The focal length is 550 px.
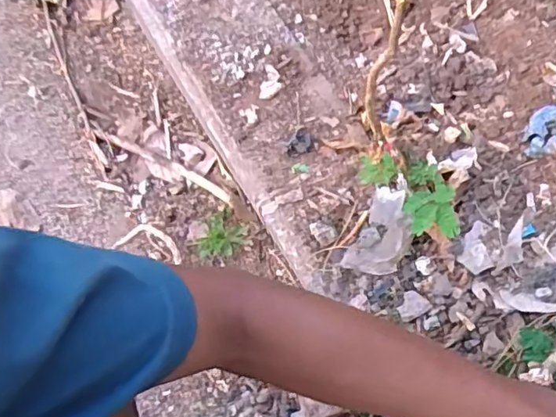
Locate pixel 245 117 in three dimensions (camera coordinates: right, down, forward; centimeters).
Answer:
(-3.4, -10.5, 67.0)

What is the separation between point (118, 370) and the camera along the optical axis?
0.881 ft

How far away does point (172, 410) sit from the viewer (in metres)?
0.647

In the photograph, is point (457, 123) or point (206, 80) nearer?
point (457, 123)

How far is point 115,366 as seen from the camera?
26.7cm

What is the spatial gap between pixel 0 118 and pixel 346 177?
55.0cm

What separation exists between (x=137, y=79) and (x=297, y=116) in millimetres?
327

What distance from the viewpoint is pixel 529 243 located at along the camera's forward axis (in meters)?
0.507

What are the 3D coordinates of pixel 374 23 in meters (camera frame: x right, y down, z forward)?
(0.130, -0.246, 0.731)

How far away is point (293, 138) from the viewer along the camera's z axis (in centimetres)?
64.3

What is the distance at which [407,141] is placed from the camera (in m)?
0.620

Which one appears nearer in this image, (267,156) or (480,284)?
(480,284)

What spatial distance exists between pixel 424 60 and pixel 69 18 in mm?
595

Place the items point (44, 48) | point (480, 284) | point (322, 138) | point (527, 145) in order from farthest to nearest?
point (44, 48), point (322, 138), point (527, 145), point (480, 284)

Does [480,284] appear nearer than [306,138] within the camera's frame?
Yes

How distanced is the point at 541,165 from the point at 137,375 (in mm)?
482

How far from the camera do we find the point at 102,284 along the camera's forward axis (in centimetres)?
27.9

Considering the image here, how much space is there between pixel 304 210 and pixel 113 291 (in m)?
0.344

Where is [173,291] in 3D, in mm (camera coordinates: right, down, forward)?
(-52, 44, 305)

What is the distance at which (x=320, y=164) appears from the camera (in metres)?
0.633

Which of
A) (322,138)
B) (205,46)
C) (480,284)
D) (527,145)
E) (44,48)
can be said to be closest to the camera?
(480,284)

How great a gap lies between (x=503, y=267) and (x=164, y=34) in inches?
20.43

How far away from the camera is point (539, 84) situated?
621mm
